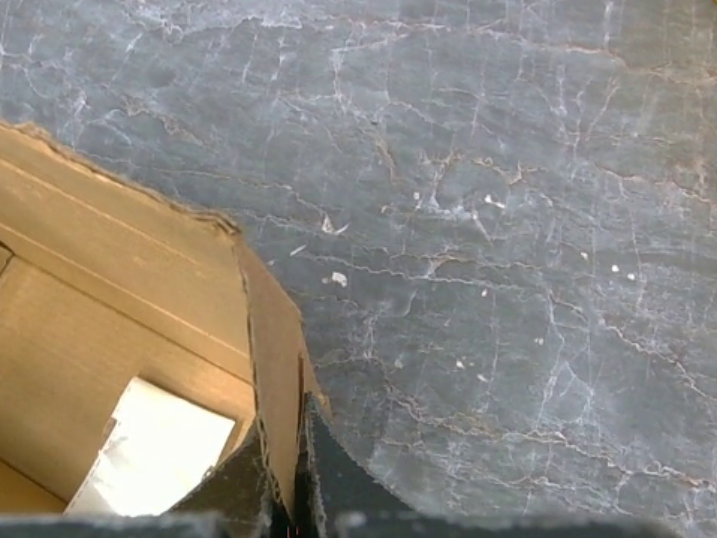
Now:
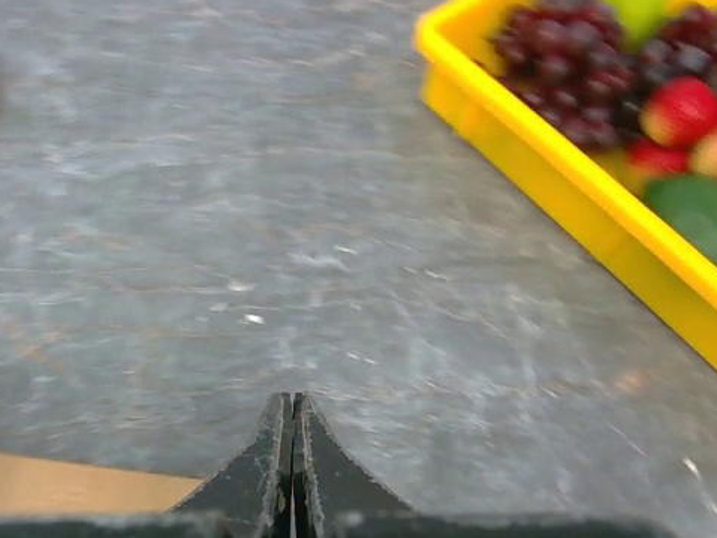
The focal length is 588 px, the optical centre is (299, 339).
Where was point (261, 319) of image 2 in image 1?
[347, 281]
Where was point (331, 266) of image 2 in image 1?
[465, 223]
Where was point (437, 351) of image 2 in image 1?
[585, 388]
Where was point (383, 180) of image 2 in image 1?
[586, 101]
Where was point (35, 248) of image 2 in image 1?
[89, 120]
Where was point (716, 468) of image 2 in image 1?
out of view
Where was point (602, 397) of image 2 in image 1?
out of view
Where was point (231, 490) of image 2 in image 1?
on the gripper
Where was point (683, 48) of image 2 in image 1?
out of view
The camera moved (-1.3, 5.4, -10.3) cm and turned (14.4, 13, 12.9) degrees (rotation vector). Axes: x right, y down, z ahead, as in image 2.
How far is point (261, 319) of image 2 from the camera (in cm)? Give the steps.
In image 1: (347, 281)
Lens distortion: small
With the camera's turn undone = (347, 281) rotated by (-14.4, -13, -12.9) degrees = (216, 435)
Shift in y = 435 − 319 = 116 px
Pixels from centre = 435 − 339 = 96 px
Depth = (focal length × move down − pixels from centre × move ahead) / shift = (588 × 5.4 − 96 × (-10.3)) / 116 = (3175.2 − (-988.8)) / 116 = 4164 / 116 = 35.9 cm
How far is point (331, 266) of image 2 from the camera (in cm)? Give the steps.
In image 1: (465, 223)
Lens distortion: small
With the camera's turn undone = (465, 223) rotated by (-14.4, -13, -12.9) degrees = (314, 355)
Shift in y = 355 − 266 = 89 px
Pixels from centre = 355 − 339 = 16 px
Depth = (focal length × move down − pixels from centre × move ahead) / shift = (588 × 5.4 − 16 × (-10.3)) / 89 = (3175.2 − (-164.8)) / 89 = 3340 / 89 = 37.5 cm
